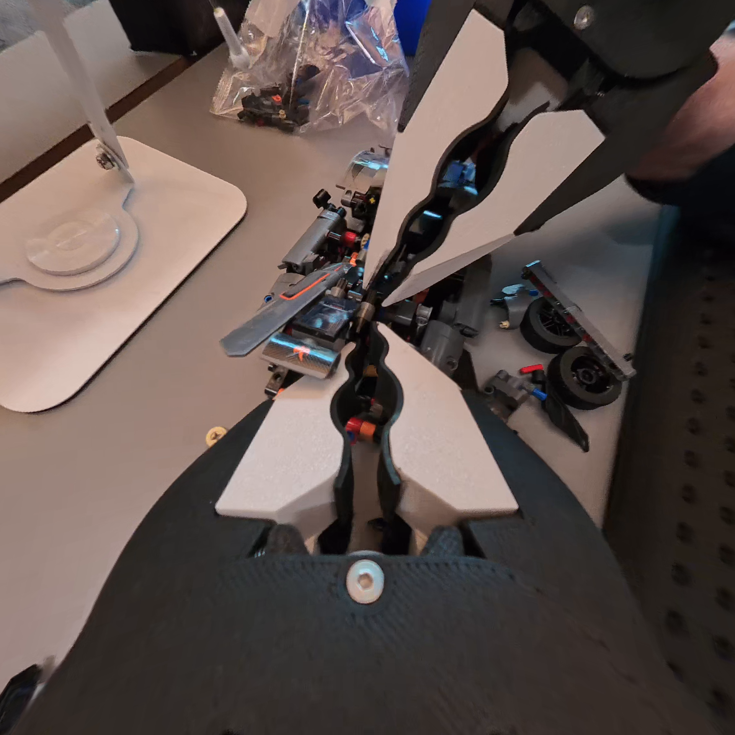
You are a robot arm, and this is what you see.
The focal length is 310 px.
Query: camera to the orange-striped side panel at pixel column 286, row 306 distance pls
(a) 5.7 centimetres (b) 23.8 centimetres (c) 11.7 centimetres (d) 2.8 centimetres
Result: (c)
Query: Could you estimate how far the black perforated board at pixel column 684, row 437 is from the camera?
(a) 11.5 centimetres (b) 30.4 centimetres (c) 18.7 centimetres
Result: (c)
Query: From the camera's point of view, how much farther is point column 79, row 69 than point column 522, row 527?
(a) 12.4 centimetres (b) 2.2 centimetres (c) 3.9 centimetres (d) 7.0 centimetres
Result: (a)
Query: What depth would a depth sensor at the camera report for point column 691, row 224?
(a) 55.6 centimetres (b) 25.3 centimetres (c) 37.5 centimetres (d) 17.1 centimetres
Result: (b)
